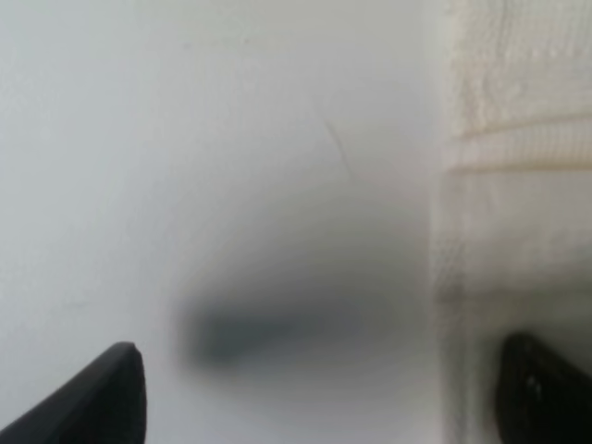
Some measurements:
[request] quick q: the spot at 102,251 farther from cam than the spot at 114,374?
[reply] yep
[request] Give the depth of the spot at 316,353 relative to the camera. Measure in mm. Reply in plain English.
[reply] The picture puts the spot at 316,353 at a depth of 129 millimeters.
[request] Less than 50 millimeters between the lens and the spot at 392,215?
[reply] nope
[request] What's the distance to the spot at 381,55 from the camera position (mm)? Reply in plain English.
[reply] The spot at 381,55 is at a depth of 105 millimeters.
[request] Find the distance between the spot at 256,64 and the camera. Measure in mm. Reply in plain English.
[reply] In camera coordinates, the spot at 256,64 has a depth of 108 millimeters.
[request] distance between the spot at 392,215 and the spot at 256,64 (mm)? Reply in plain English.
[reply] From the spot at 392,215 to the spot at 256,64 it is 41 millimeters.
